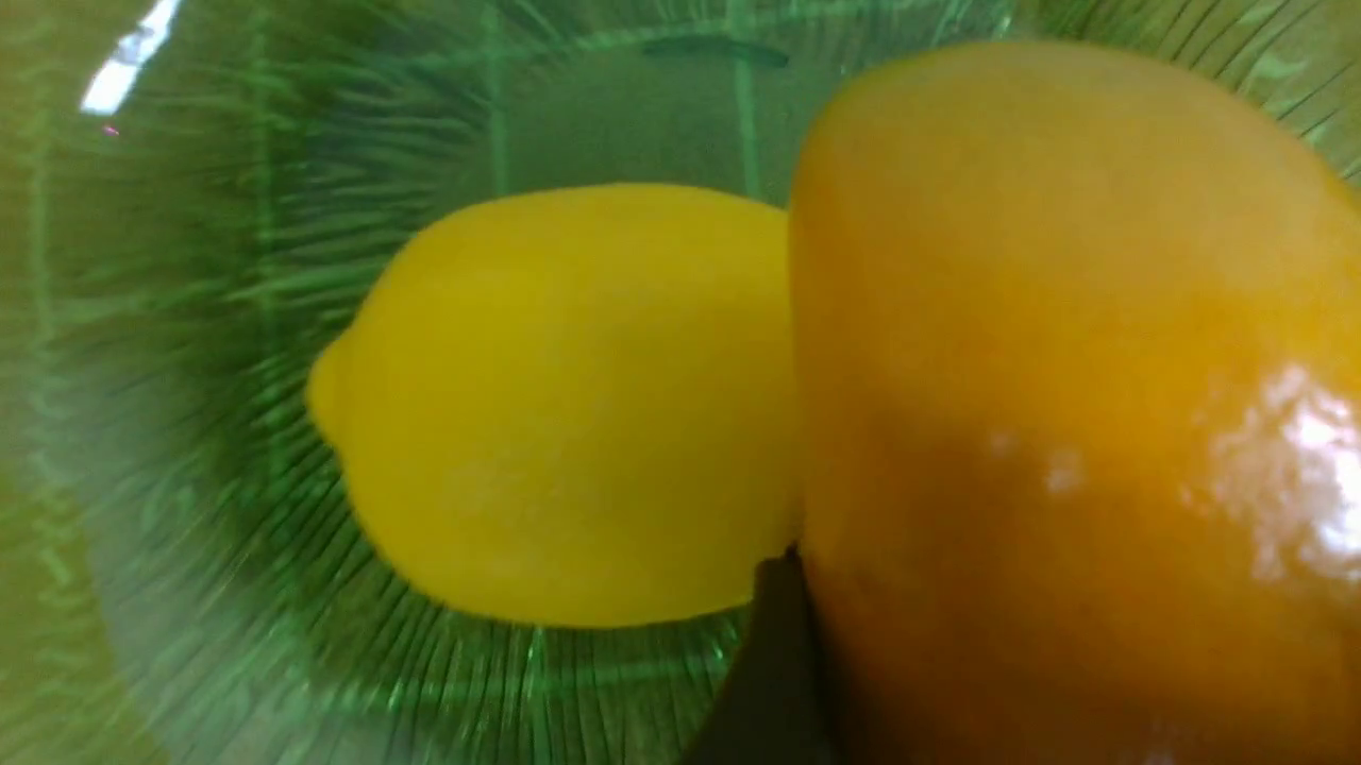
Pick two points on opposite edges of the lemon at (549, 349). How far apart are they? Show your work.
True size ≈ 6.5 cm
Endpoints: (542, 192), (562, 627)
Size in pixels = √((562 − 542)² + (627 − 192)²) = 435 px
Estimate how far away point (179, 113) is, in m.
0.180
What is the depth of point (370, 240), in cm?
19.5
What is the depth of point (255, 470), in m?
0.190
